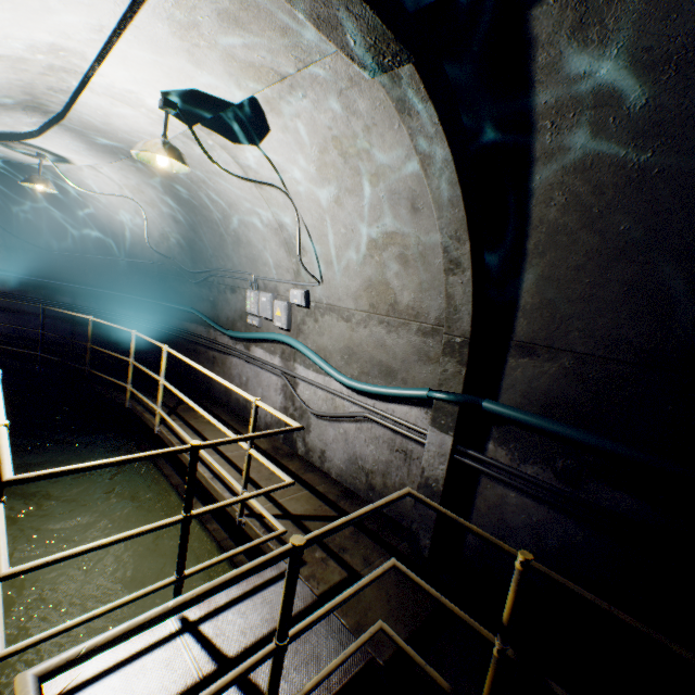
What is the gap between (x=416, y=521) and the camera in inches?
138

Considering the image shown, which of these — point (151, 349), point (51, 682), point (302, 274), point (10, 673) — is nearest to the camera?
point (51, 682)

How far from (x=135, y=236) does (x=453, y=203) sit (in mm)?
7130

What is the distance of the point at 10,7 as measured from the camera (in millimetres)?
2080

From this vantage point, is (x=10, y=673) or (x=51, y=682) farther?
(x=10, y=673)

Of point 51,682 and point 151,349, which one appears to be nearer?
point 51,682

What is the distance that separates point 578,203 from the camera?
7.36 ft

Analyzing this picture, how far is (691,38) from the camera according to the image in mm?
1464

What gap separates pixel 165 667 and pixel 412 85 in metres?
3.71

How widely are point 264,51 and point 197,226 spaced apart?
450 cm

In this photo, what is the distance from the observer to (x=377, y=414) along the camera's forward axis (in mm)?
4035

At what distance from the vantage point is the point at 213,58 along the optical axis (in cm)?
229

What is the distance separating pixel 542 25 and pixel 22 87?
14.3 feet

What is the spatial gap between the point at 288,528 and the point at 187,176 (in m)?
4.78

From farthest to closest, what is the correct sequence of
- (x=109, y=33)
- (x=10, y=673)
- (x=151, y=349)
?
(x=151, y=349)
(x=10, y=673)
(x=109, y=33)

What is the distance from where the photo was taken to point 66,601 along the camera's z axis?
3393 millimetres

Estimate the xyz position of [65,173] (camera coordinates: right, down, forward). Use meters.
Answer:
(-5.15, -3.18, 6.35)

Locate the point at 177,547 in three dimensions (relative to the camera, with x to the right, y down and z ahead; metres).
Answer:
(-2.09, 2.47, 4.28)

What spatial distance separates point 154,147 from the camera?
2857mm

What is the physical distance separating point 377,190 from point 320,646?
3.60 metres

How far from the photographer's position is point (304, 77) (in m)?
2.47

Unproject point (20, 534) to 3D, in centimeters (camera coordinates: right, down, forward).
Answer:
(-383, 219, 407)
